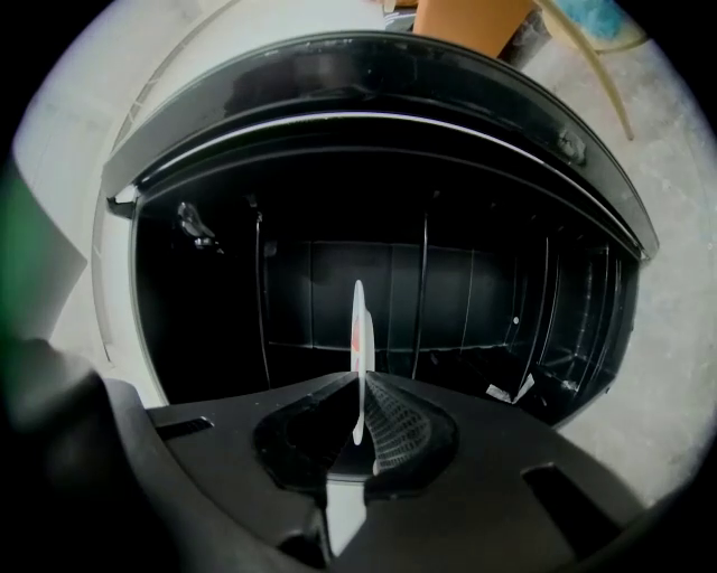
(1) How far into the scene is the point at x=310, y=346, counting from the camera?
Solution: 456 millimeters
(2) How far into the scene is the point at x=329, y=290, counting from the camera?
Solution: 437 millimeters
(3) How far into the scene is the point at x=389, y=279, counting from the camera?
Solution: 432 millimeters
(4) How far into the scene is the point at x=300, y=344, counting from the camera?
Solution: 456 millimeters
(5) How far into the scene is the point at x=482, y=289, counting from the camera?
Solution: 433 millimeters
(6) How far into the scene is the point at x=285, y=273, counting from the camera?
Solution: 431 millimeters
